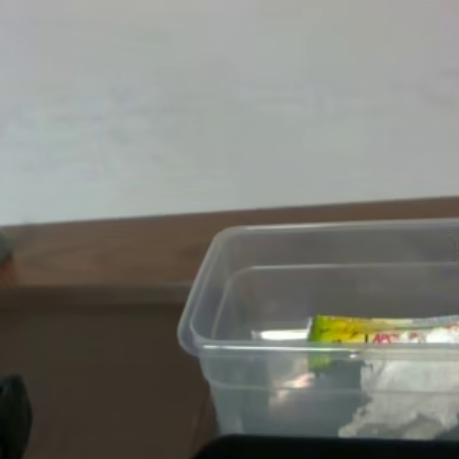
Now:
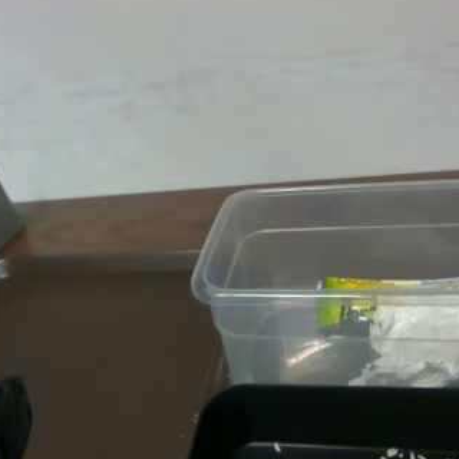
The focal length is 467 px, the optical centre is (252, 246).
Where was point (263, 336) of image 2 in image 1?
[252, 386]
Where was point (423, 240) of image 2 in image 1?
[415, 277]
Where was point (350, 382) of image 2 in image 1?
[341, 431]
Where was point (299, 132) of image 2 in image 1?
[290, 158]
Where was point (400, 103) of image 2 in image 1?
[391, 131]
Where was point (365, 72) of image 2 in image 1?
[356, 100]
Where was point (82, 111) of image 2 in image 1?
[71, 135]
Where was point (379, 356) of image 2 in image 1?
[370, 400]
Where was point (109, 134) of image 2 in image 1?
[98, 158]
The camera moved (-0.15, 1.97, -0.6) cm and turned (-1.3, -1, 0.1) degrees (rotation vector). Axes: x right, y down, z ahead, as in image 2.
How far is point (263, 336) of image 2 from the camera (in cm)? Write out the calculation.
Match in image 1: (252, 386)
Lens distortion: small
Corrected for the turn = (252, 386) rotated by (1.3, 1, -0.1) degrees = (260, 375)
Disparity in y = 375 - 336 = 39 px
Pixels from centre = 375 - 246 = 129 px
Depth = (focal length * move down - pixels from centre * move ahead) / disparity = (467 * 1.97 - 129 * (-0.6)) / 39 = (919.99 - (-77.4)) / 39 = 997.39 / 39 = 25.6 cm
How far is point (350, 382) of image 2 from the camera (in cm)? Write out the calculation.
Match in image 1: (341, 431)
Lens distortion: small
Corrected for the turn = (341, 431) rotated by (1.3, 1, -0.1) degrees = (349, 419)
Disparity in y = 419 - 382 = 37 px
Pixels from centre = 419 - 246 = 173 px
Depth = (focal length * move down - pixels from centre * move ahead) / disparity = (467 * 1.97 - 173 * (-0.6)) / 37 = (919.99 - (-103.8)) / 37 = 1023.79 / 37 = 27.7 cm
